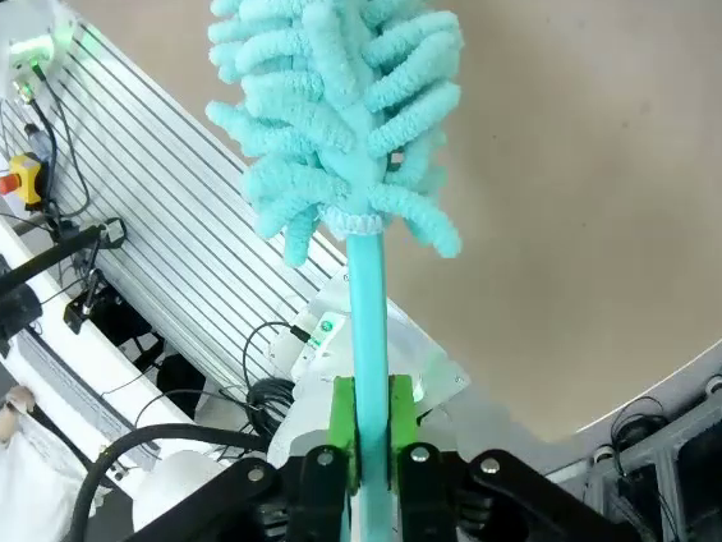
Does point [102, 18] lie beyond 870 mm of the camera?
No.
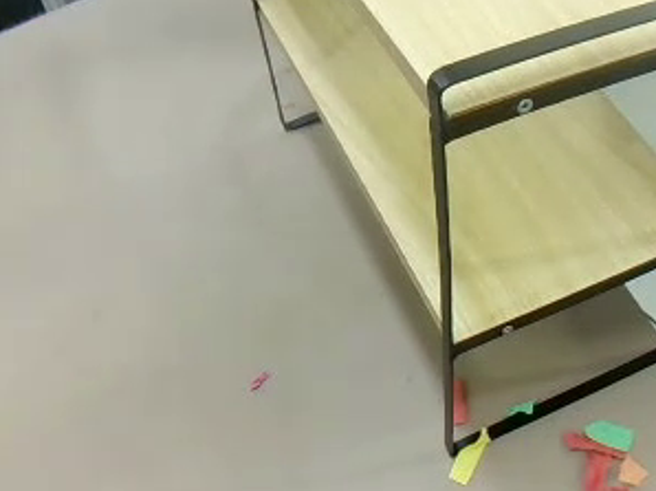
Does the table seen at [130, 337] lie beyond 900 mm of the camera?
No.
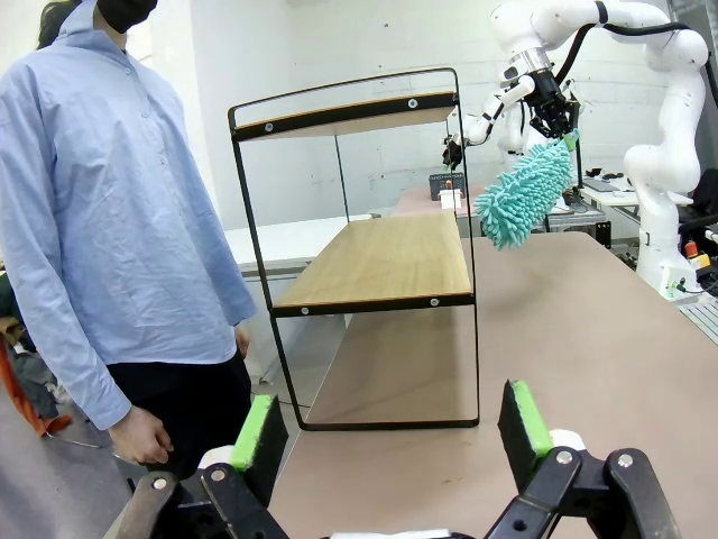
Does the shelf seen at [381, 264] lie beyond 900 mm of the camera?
No.
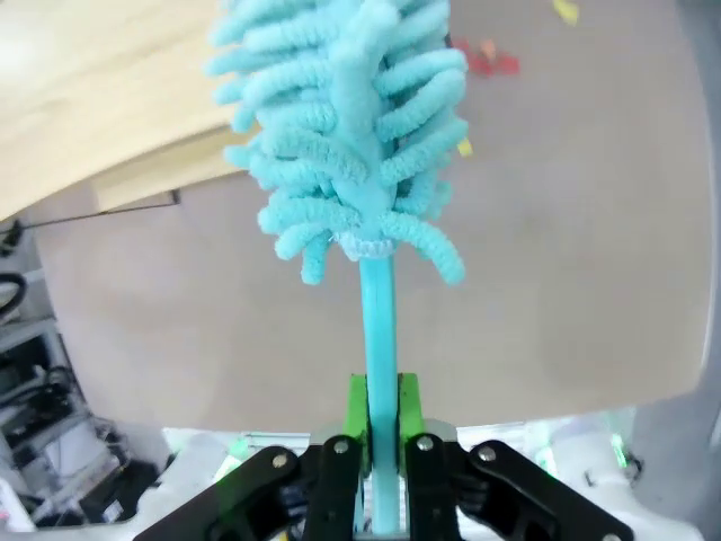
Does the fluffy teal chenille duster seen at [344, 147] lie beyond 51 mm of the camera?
Yes.
